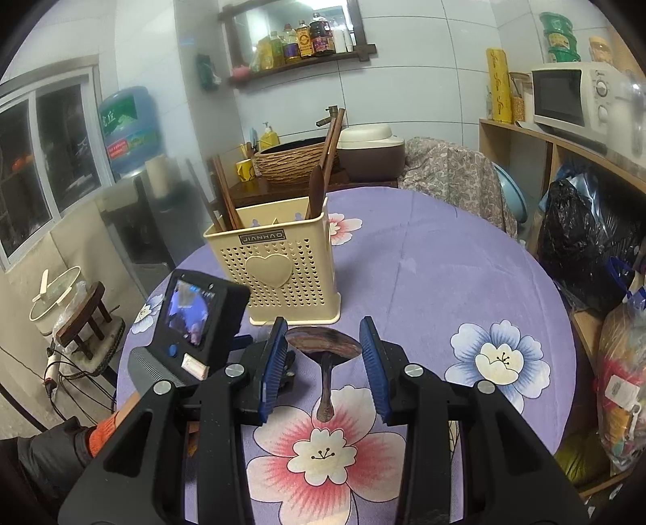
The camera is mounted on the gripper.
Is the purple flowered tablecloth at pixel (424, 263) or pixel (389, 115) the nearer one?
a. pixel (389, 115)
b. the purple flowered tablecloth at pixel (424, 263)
b
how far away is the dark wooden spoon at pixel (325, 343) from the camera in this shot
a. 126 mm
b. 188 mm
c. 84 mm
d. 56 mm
a
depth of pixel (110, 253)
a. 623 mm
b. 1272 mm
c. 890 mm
c
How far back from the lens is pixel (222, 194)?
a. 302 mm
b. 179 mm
a
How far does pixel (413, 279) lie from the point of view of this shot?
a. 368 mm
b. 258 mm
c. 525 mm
a
